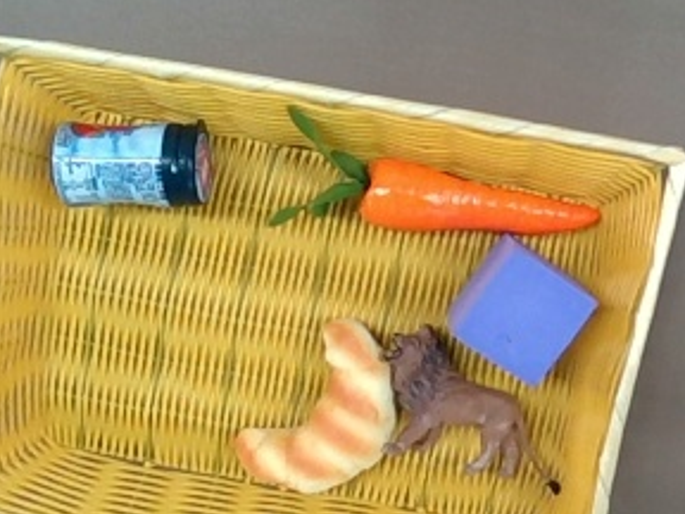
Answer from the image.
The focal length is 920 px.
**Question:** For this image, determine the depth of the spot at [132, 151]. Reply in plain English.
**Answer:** About 540 mm.

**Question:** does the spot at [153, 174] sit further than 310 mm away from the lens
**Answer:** Yes

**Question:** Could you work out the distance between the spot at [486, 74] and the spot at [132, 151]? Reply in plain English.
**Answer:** It comes to 210 mm.

